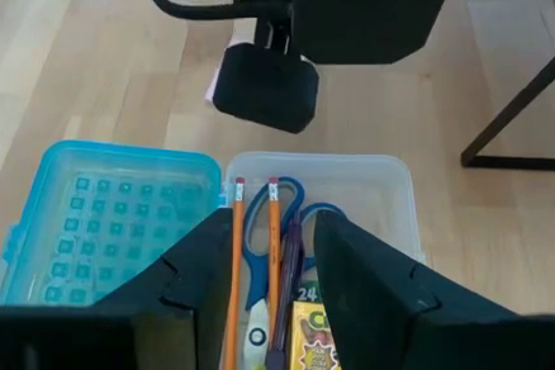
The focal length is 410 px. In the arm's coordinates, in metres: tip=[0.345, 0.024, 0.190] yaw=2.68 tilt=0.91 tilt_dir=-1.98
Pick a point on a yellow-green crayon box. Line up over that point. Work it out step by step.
Yellow-green crayon box: pixel (312, 345)
Going straight down, the gripper lands at: (272, 338)
Offset right in the picture ≈ 0.023 m
Offset up in the picture ≈ -0.006 m
Picture right, in the arm's axes = (cos(yaw), sin(yaw)) = (cos(2.68), sin(2.68)) = (-0.895, 0.445)
Picture up, in the arm's axes = (-sin(yaw), cos(yaw)) = (-0.445, -0.895)
Move = offset right * picture right + offset up * picture up = 0.023 * (-0.895, 0.445) + (-0.006) * (-0.445, -0.895) = (-0.018, 0.016) m
Goal = tip + move = (0.345, 0.024) + (-0.018, 0.016) = (0.327, 0.040) m
Length of the move = sqrt((-0.018)^2 + 0.016^2) = 0.024 m
Already lined up (within 0.02 m)? 0.024 >= 0.02, so no
